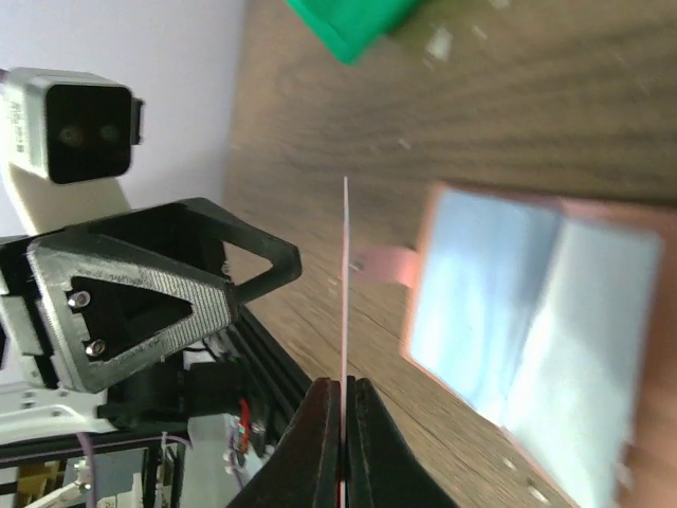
How far does the camera sit from the surface at (627, 278)? Use centimeters. Leave out the unit.
14.2
How far does the camera sit from the surface at (48, 89)? Use centimeters. Leave out the unit.
15.1
How far does the camera sit from the surface at (28, 325)? Use centimeters. Leave out the unit.
16.2
